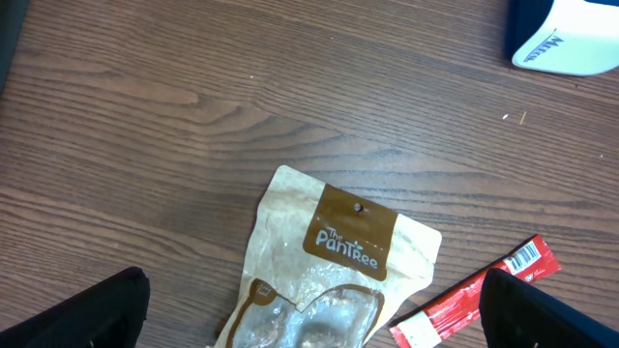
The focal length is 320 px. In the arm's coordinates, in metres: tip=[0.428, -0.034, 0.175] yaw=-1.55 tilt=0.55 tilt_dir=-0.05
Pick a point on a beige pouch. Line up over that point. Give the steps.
Beige pouch: at (340, 257)
Spot straight below the gripper: (300, 234)
Gap right in the picture ≈ 0.032 m
Gap up in the picture ≈ -0.017 m
Picture right, in the arm's axes = (cos(yaw), sin(yaw)) = (cos(-1.55), sin(-1.55)) = (0.021, -1.000)
Picture up, in the arm's axes = (-sin(yaw), cos(yaw)) = (1.000, 0.021)
Move = gap right * picture right + gap up * picture up = 0.032 * (0.021, -1.000) + (-0.017) * (1.000, 0.021) = (-0.016, -0.032) m
New position = tip + move = (0.428, -0.034) + (-0.016, -0.032) = (0.412, -0.066) m
Distance to move = sqrt((-0.016)^2 + (-0.032)^2) = 0.036 m
Lined up to begin with (within 0.02 m)? 0.036 >= 0.02, so no
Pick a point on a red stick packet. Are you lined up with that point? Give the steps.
Red stick packet: at (448, 313)
Spot straight below the gripper: (300, 234)
Gap right in the picture ≈ 0.127 m
Gap up in the picture ≈ -0.068 m
Picture right, in the arm's axes = (cos(yaw), sin(yaw)) = (cos(-1.55), sin(-1.55)) = (0.021, -1.000)
Picture up, in the arm's axes = (-sin(yaw), cos(yaw)) = (1.000, 0.021)
Move = gap right * picture right + gap up * picture up = 0.127 * (0.021, -1.000) + (-0.068) * (1.000, 0.021) = (-0.065, -0.128) m
New position = tip + move = (0.428, -0.034) + (-0.065, -0.128) = (0.363, -0.162) m
Distance to move = sqrt((-0.065)^2 + (-0.128)^2) = 0.144 m
Lined up (within 0.02 m)? 0.144 >= 0.02, so no
